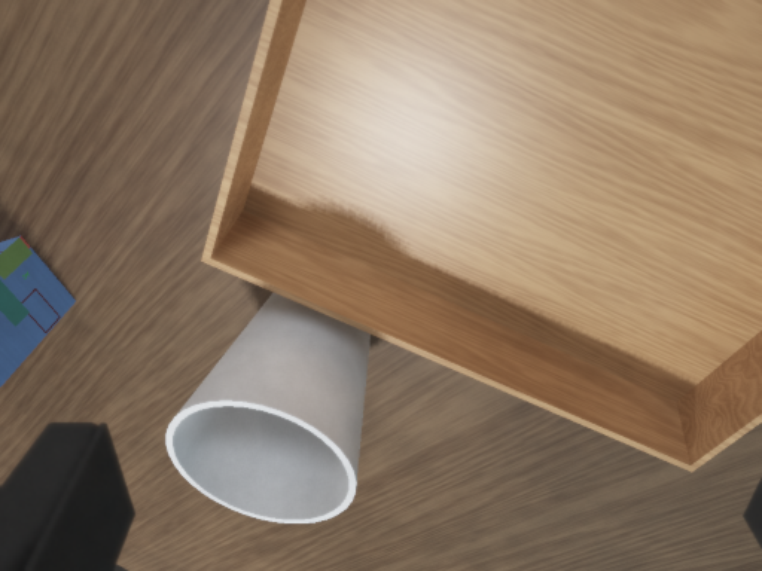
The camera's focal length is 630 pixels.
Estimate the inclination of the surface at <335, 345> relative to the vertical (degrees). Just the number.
8
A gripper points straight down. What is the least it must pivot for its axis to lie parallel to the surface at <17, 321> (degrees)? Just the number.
0
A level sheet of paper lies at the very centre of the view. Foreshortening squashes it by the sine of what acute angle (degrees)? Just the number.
50
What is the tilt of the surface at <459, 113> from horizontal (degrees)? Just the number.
0
